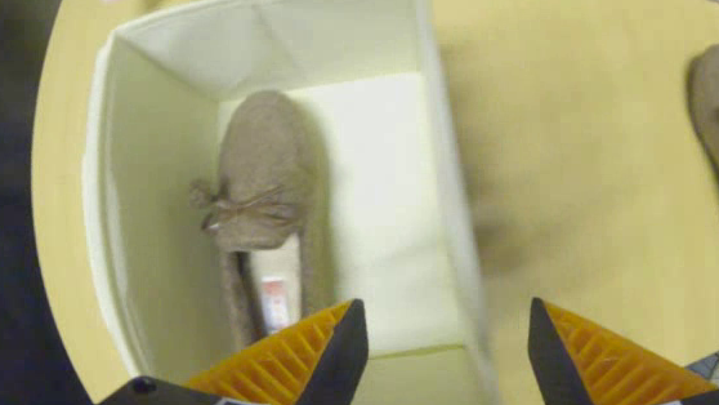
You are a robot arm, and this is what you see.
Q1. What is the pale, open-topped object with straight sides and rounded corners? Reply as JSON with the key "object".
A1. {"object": "storage bin"}

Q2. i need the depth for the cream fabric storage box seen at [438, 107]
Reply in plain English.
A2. In this image, the depth of the cream fabric storage box seen at [438, 107] is roughly 18.1 cm.

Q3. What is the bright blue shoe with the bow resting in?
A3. The shoe is brown, and it's in a cream bin.

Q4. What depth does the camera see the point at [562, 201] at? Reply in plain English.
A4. From the lens, the point at [562, 201] is about 33.7 cm away.

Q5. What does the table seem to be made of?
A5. It seems to be made of light-coloured wood.

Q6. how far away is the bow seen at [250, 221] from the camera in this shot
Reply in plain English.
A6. The bow seen at [250, 221] sits 29.8 cm from the camera.

